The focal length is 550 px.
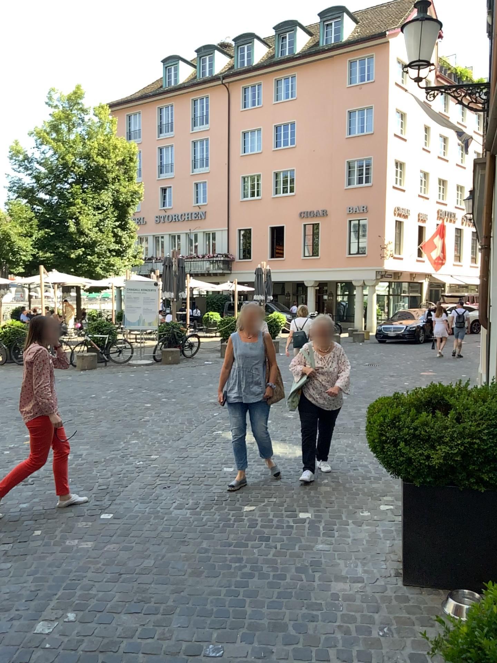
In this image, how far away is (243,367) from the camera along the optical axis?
15.9 feet

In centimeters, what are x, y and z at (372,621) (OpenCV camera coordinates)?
(62, 148, 280)

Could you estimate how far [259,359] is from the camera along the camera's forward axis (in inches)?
189

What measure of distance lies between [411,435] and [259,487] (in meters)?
2.08

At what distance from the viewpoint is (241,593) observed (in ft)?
10.2

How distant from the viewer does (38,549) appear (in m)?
3.69

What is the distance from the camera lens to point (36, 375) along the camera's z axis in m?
4.34

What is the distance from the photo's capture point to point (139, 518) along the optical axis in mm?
4203

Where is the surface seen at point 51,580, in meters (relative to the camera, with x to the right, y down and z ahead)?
(-1.17, 1.48, 3.27)

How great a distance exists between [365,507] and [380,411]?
1.34 m

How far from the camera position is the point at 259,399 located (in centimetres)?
489

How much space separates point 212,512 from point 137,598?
1.28 m

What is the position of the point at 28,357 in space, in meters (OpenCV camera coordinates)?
(-1.73, 0.22, 4.32)

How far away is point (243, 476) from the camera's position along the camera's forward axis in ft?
15.7

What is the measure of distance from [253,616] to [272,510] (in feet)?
4.88

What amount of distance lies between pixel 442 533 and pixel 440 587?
11.6 inches

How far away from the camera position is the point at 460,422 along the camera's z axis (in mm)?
3029
